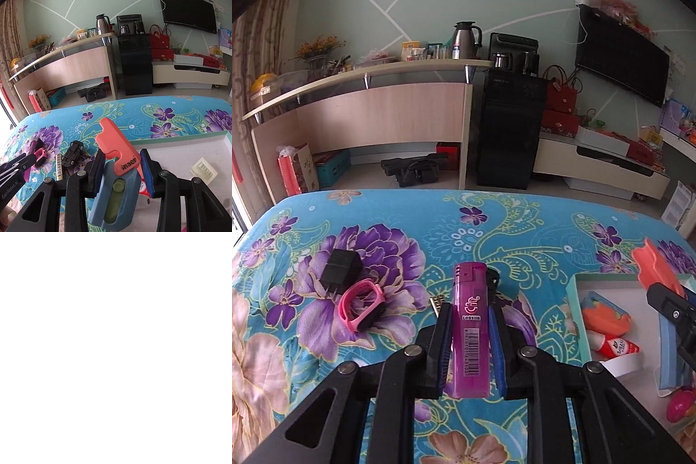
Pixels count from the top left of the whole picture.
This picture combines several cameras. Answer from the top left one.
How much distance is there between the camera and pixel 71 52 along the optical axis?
1338 millimetres

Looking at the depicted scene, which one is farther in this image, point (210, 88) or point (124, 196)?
point (210, 88)

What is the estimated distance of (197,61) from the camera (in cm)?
103.4

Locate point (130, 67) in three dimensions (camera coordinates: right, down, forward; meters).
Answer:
(0.150, -0.528, 1.137)

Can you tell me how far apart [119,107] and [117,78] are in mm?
1049

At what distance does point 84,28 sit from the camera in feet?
3.761

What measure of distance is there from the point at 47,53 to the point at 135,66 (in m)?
1.279

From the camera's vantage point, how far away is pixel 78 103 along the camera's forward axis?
1398mm

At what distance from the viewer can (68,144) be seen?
296 millimetres

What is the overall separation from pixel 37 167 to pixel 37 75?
5.455 feet

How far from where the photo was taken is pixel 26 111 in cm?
120.3

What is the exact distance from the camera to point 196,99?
1.121 ft

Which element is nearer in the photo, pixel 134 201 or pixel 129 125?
pixel 134 201

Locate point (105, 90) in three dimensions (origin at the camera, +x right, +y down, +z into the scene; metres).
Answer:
(-0.129, -0.299, 1.301)

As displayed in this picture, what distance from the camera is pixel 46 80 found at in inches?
55.61

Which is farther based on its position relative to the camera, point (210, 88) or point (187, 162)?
point (210, 88)

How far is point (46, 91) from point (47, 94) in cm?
12.0
